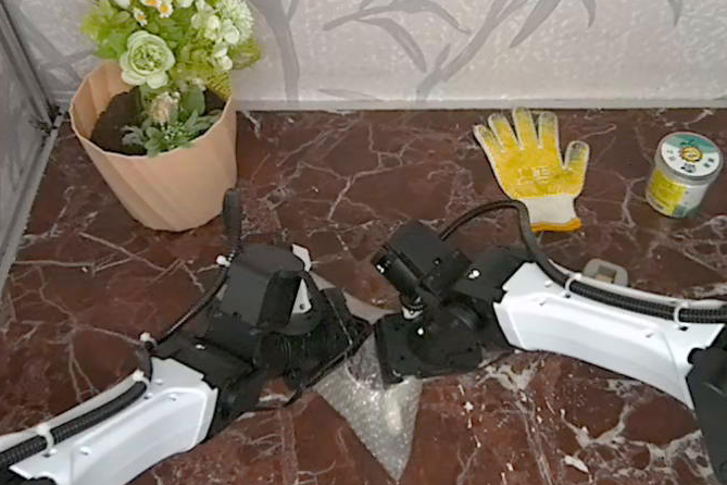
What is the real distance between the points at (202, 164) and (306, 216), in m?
0.189
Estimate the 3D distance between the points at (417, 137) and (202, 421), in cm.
66.3
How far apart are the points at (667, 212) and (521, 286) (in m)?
0.525
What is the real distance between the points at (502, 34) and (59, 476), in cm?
88.1
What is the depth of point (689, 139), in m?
1.069
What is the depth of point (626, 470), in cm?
87.9
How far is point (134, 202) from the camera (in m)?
1.009
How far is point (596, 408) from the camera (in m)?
0.929
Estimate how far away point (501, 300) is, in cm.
64.3
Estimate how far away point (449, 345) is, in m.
0.760
